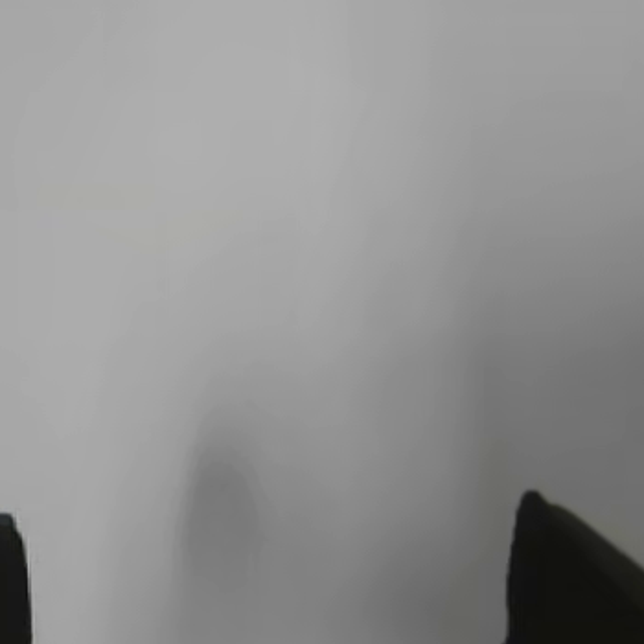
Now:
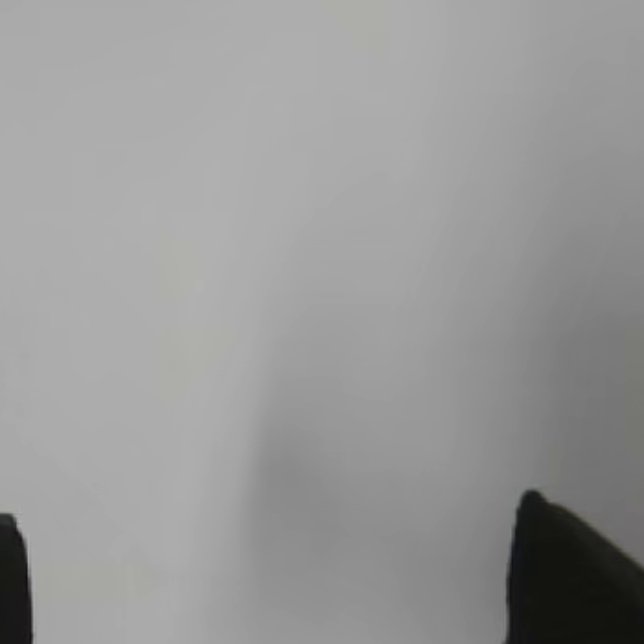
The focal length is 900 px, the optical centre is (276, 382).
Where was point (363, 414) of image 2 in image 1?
[270, 263]
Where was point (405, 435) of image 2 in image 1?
[316, 282]
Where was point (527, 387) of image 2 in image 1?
[444, 226]
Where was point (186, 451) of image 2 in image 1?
[79, 311]
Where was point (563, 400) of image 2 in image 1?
[483, 237]
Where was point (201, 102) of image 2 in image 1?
out of view
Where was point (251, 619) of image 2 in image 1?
[152, 483]
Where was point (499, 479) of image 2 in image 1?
[416, 323]
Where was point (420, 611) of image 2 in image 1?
[333, 464]
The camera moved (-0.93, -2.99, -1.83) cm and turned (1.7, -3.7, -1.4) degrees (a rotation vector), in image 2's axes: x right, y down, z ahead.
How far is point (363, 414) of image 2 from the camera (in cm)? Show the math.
Match in image 1: (270, 263)
Lens distortion: small
Without the rotation = (270, 263) rotated by (-1.7, 3.7, 1.4) degrees = (331, 290)
Shift in y = 290 - 414 = -124 px
Pixels from centre = 290 - 382 = -92 px
Depth = (focal length * move down - pixels from centre * move ahead) / shift = (900 * (-2.99) - (-92) * (-1.83)) / (-124) = (-2691 - 168.36) / (-124) = -2859.36 / (-124) = 23.1 cm
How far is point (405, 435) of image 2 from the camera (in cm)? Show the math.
Match in image 1: (316, 282)
Lens distortion: small
Without the rotation = (316, 282) rotated by (-1.7, 3.7, 1.4) degrees = (376, 310)
Shift in y = 310 - 435 = -125 px
Pixels from centre = 310 - 382 = -72 px
Depth = (focal length * move down - pixels from centre * move ahead) / shift = (900 * (-2.99) - (-72) * (-1.83)) / (-125) = (-2691 - 131.76) / (-125) = -2822.76 / (-125) = 22.6 cm
